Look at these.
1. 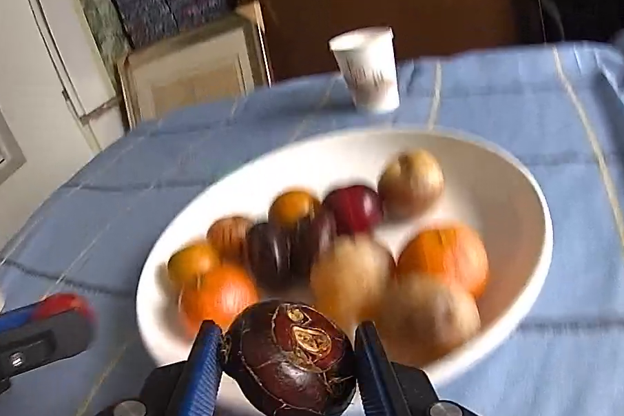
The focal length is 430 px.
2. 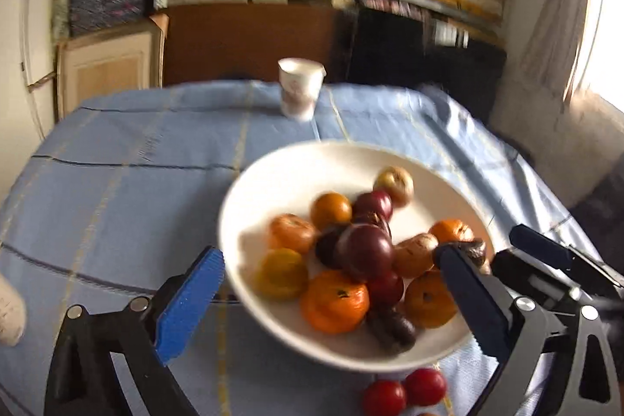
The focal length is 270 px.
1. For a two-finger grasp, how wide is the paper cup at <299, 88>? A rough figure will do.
Looks like 6 centimetres.
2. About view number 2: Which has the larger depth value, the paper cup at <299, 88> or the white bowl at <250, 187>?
The paper cup lies farther out.
